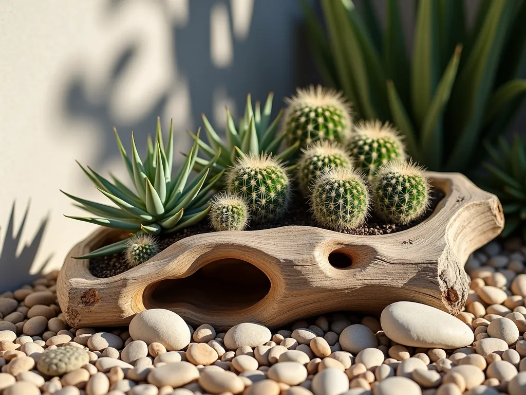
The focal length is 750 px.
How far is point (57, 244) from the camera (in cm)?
91.1
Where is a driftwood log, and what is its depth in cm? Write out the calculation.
Position in the image: (290, 270)
Opposite edges: (60, 299), (499, 233)
Size in pixels = √((499 - 60)² + (299 - 233)²) = 444 px
Actual size ≈ 44.7 cm
Depth = focal length · actual size / size in pixels = 750 · 44.7 / 444 = 75.5 cm
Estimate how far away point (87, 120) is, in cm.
91.5
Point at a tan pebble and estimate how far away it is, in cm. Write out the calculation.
Position in the image: (173, 374)
Opposite edges: (148, 378), (198, 371)
Size in pixels = √((198 - 148)² + (378 - 371)²) = 50 px
Actual size ≈ 4.5 cm
Depth = focal length · actual size / size in pixels = 750 · 4.5 / 50 = 67.5 cm
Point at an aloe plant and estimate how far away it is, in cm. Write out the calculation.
Position in the image: (149, 194)
Opposite edges: (69, 217), (219, 156)
Size in pixels = √((219 - 69)² + (217 - 156)²) = 162 px
Actual size ≈ 17.3 cm
Depth = focal length · actual size / size in pixels = 750 · 17.3 / 162 = 80.1 cm
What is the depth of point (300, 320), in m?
0.78
